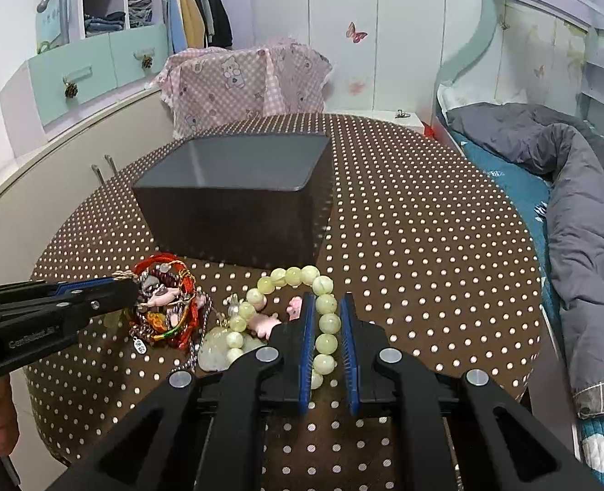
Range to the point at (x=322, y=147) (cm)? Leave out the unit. 19.7
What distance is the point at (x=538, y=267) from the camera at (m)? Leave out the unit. 0.170
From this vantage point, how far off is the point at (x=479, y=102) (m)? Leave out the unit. 1.224
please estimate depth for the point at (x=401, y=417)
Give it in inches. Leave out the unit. 2.0
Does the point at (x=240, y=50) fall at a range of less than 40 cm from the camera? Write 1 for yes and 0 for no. 0
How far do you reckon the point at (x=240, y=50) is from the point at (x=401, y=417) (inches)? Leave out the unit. 47.8
